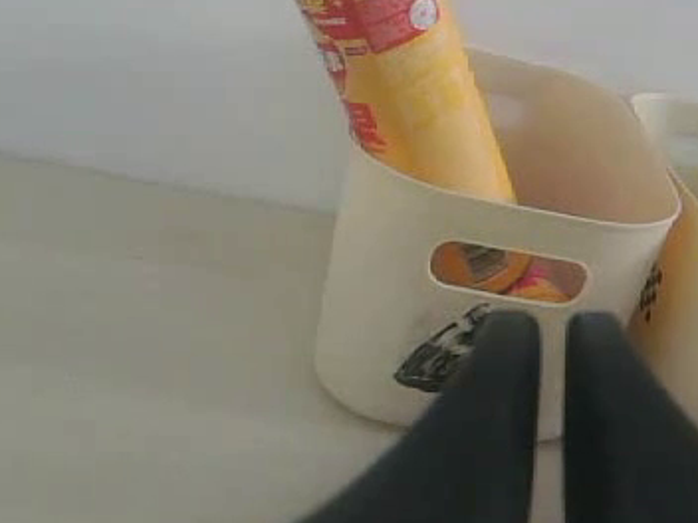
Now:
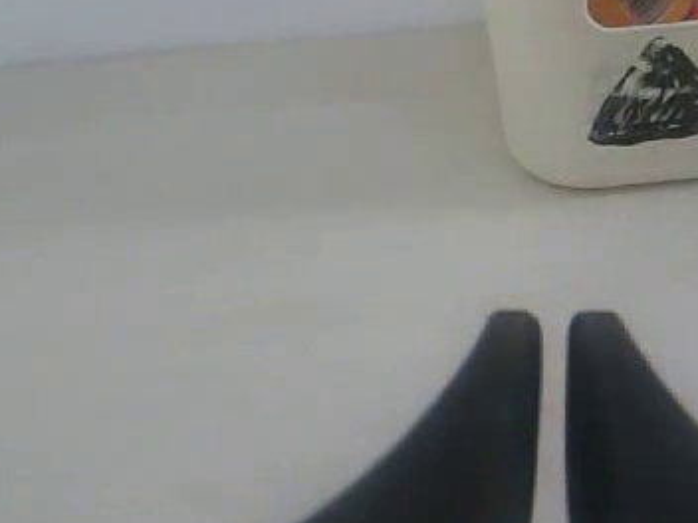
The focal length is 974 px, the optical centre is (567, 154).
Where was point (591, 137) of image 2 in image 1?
[397, 376]
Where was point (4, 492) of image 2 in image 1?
out of view
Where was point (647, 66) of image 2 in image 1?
[467, 326]
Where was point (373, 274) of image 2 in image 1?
[145, 457]
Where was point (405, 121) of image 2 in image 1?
[218, 294]
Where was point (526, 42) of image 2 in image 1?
[365, 271]
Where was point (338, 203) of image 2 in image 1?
[127, 367]
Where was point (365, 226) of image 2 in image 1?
[150, 401]
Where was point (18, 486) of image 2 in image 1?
out of view
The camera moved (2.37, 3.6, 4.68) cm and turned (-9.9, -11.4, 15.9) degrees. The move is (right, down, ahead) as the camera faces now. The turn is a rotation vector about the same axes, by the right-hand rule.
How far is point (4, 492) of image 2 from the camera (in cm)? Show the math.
Same point in image 1: out of view, so can't triangulate
Estimated depth: about 34.7 cm
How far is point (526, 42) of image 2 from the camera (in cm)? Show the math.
Same point in image 1: (365, 271)
Lens distortion: small
Without the rotation = (365, 271) rotated by (9.9, 11.4, -15.9) degrees = (576, 126)
Disparity in y = 126 - 42 = 84 px
Pixels from centre = 126 - 154 = -28 px
Depth = (focal length * move down - pixels from centre * move ahead) / disparity = (974 * 3.6 - (-28) * 4.68) / 84 = (3506.4 - (-131.04)) / 84 = 3637.44 / 84 = 43.3 cm
